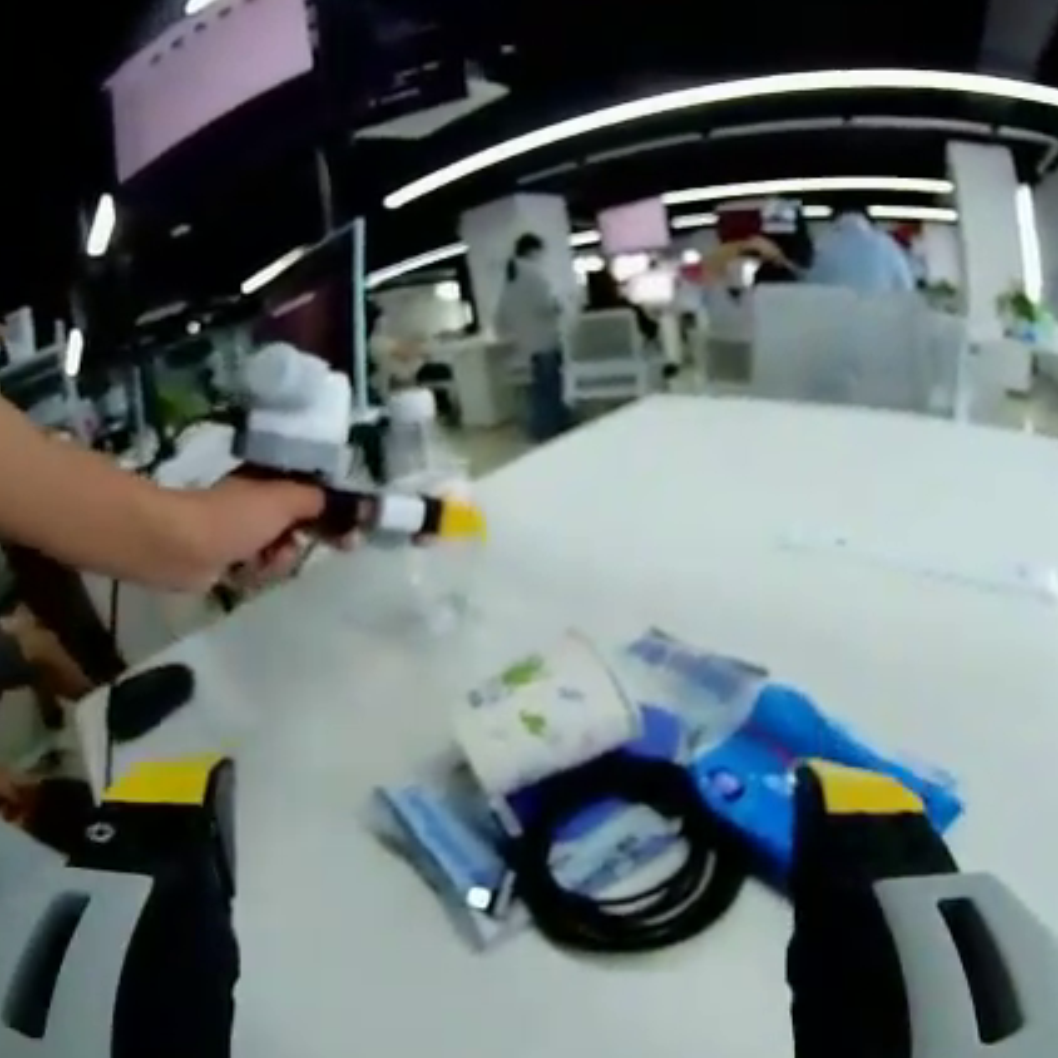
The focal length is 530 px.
Q: open gripper how much for the cup?
A: Around 8.1 cm across.
Q: If I'm looking through this camera, how far away is the cup?
A: I'd estimate 24.0 cm.
